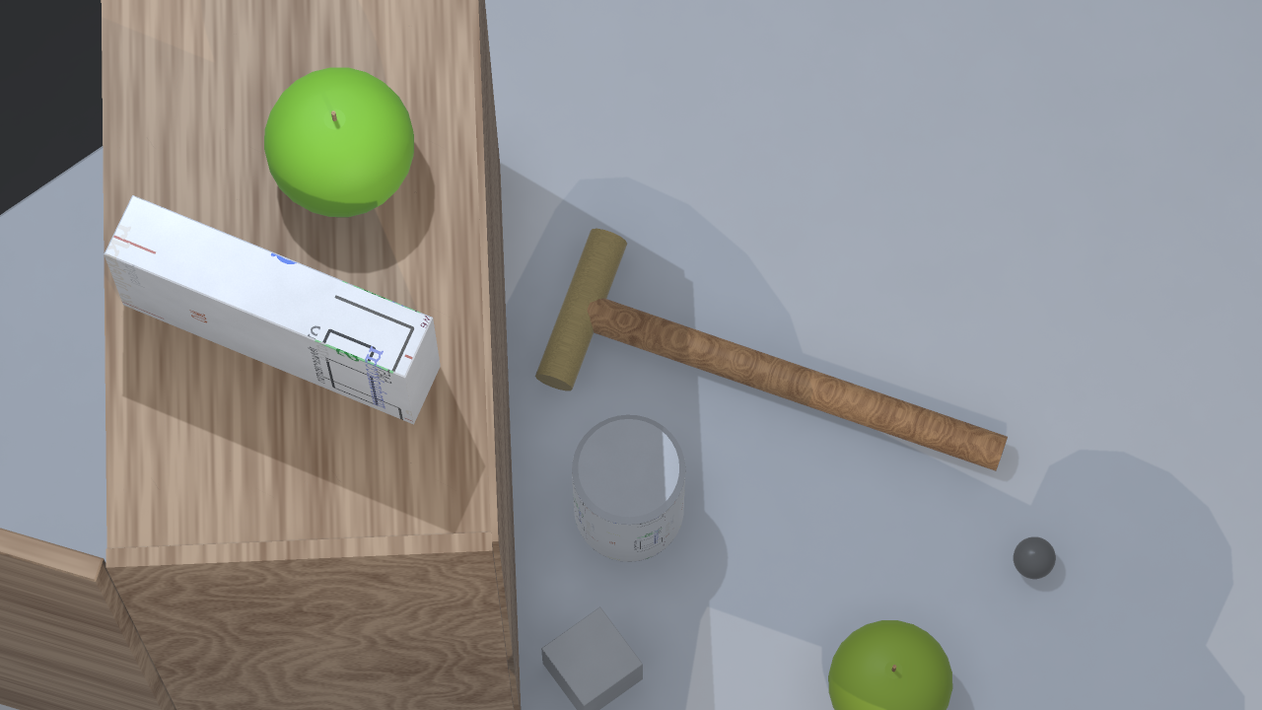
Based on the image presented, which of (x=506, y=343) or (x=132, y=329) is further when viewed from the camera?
(x=506, y=343)

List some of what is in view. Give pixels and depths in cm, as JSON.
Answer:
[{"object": "hammer", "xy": [736, 363], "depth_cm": 291.3}, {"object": "box", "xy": [273, 309], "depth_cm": 231.9}]

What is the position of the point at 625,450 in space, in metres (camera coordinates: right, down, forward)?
(-0.004, 0.062, 2.807)

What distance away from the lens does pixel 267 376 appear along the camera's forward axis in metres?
2.41

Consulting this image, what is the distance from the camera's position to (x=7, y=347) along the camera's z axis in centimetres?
294.2

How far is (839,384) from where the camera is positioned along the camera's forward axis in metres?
2.91

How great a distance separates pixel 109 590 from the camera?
242.2 cm

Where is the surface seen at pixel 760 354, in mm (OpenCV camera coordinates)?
(88, 0, 2917)

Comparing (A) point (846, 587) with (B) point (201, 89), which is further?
(A) point (846, 587)

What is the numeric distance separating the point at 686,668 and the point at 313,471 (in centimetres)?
55.1

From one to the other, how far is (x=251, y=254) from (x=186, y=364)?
109mm

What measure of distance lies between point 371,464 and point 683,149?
2.132 feet

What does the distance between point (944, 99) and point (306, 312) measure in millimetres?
795

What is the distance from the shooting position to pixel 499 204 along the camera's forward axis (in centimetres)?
287.6

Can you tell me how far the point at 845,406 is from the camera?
2906 millimetres

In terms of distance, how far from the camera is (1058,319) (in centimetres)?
294.7

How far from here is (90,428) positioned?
2.93 meters

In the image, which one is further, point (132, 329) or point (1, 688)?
point (1, 688)
